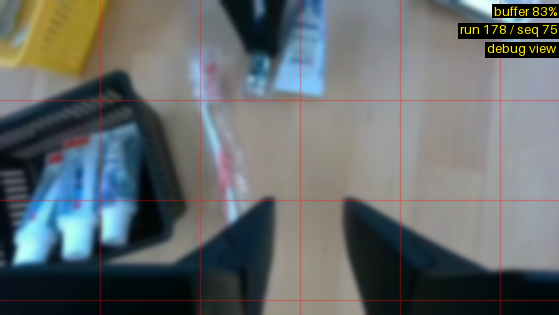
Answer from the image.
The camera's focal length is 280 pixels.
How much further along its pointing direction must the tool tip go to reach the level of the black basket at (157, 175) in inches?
The remaining forward travel before the fingers are even with the black basket at (157, 175) is 2.5 inches.
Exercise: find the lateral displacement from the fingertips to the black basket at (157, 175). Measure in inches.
With respect to the gripper tips, the lateral displacement of the black basket at (157, 175) is 3.4 inches left.
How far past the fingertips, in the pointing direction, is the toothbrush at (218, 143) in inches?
The approach depth from the fingertips to the toothbrush at (218, 143) is about 4.6 inches.
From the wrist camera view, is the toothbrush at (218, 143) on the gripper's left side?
Yes.
